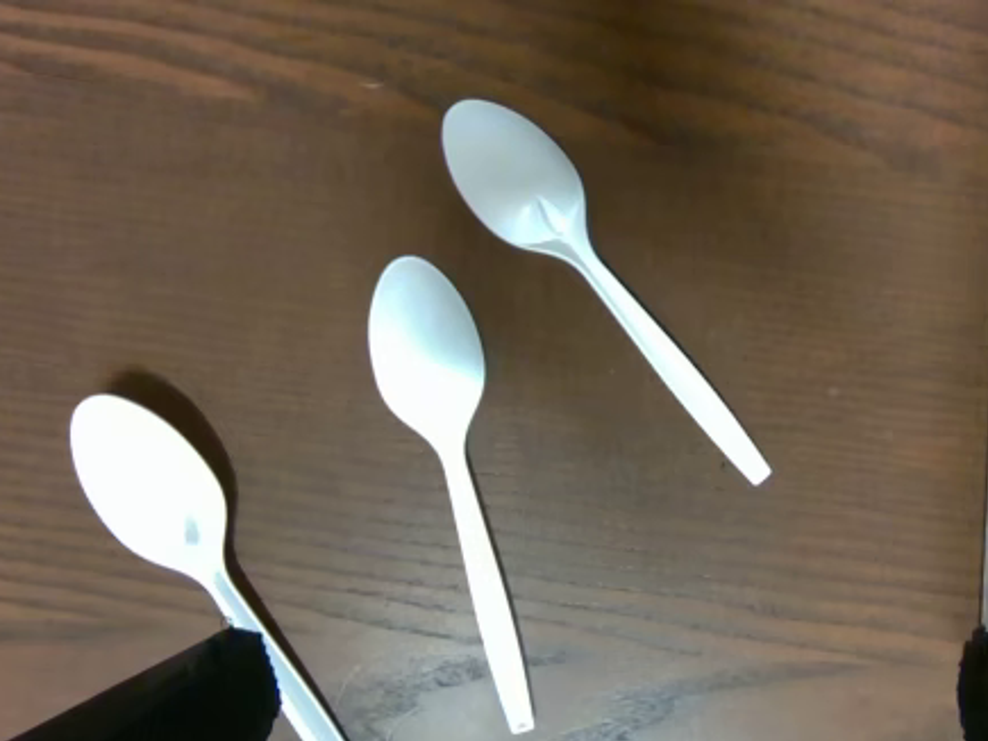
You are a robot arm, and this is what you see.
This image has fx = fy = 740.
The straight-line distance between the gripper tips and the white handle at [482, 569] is 6.6 in.
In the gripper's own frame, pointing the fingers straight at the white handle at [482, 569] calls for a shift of 1.7 in to the left and 3.5 in down.
